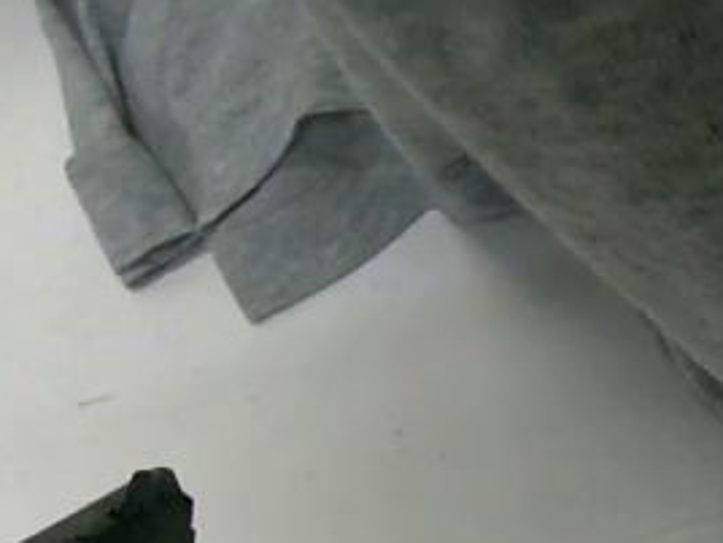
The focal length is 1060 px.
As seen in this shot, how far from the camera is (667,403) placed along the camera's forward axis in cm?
23.1

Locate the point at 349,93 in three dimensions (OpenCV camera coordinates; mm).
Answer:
(-2, -42, 259)

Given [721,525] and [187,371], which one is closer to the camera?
[721,525]

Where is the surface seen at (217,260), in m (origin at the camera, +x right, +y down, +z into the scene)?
(-0.038, -0.003, 0.299)

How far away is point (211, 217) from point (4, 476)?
94 mm

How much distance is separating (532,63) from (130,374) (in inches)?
9.69

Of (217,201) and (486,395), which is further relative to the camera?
(217,201)

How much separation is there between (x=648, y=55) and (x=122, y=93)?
0.275 meters

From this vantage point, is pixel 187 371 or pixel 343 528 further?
pixel 187 371

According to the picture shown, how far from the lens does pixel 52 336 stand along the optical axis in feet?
1.062

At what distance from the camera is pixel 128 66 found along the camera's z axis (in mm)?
325

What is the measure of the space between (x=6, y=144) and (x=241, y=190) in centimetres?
12.0

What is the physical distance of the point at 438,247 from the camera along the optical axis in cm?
27.6

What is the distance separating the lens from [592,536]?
0.743ft

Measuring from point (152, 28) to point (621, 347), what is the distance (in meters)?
0.165

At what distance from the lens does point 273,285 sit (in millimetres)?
290

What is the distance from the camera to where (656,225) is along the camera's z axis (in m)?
0.088

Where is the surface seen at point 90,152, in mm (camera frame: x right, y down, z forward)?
(-75, -33, 317)

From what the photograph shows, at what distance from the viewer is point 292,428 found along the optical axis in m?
0.273

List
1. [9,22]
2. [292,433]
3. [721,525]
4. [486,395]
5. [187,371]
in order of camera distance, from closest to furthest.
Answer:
[721,525], [486,395], [292,433], [187,371], [9,22]

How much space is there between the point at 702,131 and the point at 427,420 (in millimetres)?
187

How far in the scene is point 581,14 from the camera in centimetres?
6.9

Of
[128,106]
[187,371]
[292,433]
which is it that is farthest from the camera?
[128,106]
